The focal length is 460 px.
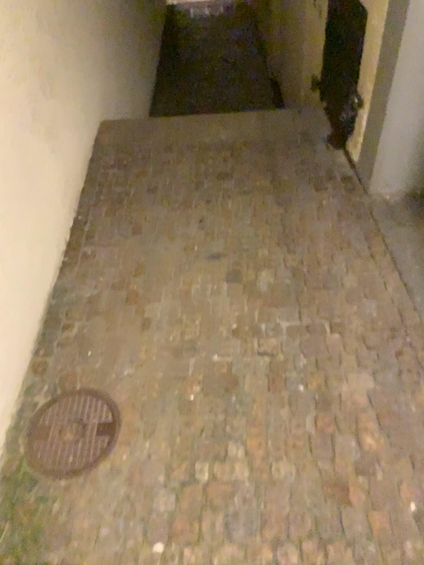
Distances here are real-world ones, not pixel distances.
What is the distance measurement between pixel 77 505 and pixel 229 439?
0.46 m

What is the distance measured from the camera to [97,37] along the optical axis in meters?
2.89

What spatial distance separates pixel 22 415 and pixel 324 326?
104cm

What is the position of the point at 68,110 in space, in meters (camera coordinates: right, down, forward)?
(-0.67, -0.78, 2.19)

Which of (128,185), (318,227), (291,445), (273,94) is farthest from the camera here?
(273,94)

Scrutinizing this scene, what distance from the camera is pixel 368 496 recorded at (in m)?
1.23

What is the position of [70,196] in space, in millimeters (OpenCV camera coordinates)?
(-643, -368, 2131)

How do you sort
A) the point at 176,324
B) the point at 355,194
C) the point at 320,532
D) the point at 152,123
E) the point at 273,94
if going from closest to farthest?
the point at 320,532 → the point at 176,324 → the point at 355,194 → the point at 152,123 → the point at 273,94

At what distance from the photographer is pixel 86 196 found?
226 centimetres

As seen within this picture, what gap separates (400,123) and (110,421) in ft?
5.01

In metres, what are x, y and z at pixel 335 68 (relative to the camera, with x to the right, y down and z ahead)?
(0.65, -1.08, 2.41)

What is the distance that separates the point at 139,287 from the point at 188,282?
0.19m

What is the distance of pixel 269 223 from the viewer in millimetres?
2023

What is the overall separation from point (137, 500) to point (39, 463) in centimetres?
32

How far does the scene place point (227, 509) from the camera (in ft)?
4.06

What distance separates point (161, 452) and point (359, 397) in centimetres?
62

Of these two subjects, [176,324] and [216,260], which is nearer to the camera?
[176,324]

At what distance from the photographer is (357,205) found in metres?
2.06

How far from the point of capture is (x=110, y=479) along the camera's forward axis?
132 centimetres

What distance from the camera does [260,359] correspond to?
1550mm

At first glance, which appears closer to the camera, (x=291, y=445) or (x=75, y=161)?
(x=291, y=445)

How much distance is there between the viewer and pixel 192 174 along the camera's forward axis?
2.33 meters

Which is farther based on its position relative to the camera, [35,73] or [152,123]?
[152,123]
